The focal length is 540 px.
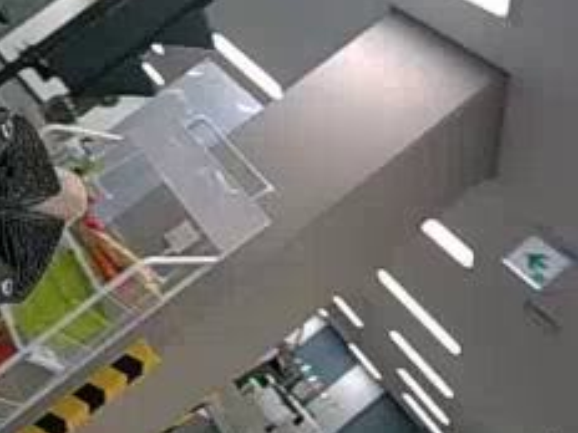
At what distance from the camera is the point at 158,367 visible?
2.282m

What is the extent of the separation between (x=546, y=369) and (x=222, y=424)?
12.149 feet

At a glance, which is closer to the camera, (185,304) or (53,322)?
(53,322)

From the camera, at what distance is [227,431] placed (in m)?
6.434

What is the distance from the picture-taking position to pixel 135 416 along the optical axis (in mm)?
2457

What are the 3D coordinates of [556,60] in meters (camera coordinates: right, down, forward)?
(1.008, -0.592, 2.119)

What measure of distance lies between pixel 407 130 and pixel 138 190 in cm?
125.6

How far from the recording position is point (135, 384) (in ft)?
7.466

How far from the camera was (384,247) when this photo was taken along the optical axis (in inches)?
113.62

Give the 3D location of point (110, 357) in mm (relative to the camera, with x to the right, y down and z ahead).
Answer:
(-713, 561, 2112)

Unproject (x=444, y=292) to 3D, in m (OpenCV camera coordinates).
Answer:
(1.449, 0.712, 5.254)

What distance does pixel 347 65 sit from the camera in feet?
8.621

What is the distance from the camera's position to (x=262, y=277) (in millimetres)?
2319

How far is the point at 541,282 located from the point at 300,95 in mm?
1558

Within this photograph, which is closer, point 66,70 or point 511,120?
point 66,70

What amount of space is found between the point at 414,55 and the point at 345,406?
1219.8 cm

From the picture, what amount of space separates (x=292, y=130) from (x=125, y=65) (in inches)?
31.39

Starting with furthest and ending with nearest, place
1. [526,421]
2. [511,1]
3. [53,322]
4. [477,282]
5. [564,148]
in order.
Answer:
[526,421] → [477,282] → [564,148] → [511,1] → [53,322]

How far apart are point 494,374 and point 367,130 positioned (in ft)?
13.793

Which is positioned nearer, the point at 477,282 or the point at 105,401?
the point at 105,401

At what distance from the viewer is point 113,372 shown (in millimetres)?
2133

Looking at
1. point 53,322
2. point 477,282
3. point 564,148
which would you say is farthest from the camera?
point 477,282

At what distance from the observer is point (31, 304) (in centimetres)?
153.8
